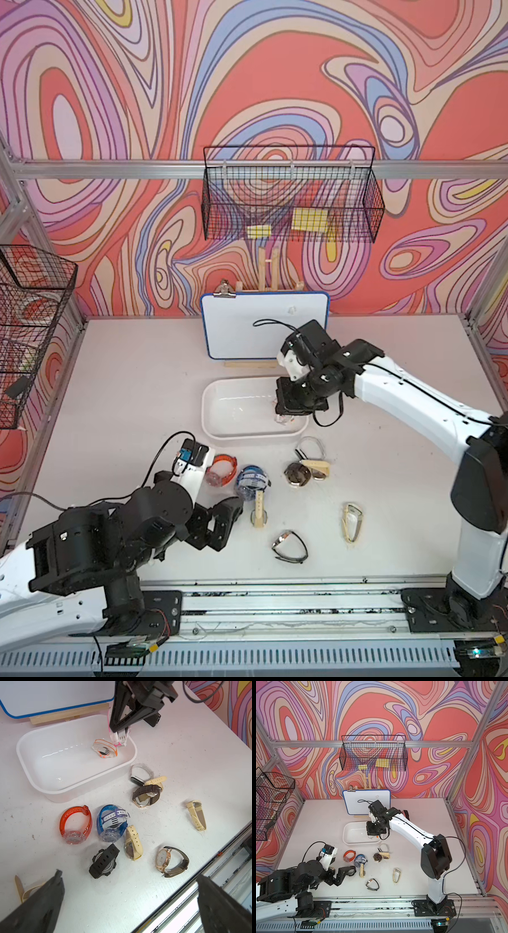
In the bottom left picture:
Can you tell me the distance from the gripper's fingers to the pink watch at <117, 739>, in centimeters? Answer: Estimated at 22.5 centimeters.
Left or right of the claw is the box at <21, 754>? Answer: My answer: left.
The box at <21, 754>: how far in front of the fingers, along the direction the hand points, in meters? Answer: 0.238 meters ahead.
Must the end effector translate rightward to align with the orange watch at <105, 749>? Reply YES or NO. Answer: NO
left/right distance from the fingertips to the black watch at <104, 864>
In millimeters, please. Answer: Probably 40 millimeters left.
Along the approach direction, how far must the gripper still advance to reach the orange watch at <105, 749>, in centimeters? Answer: Roughly 35.2 centimeters ahead of the tips.
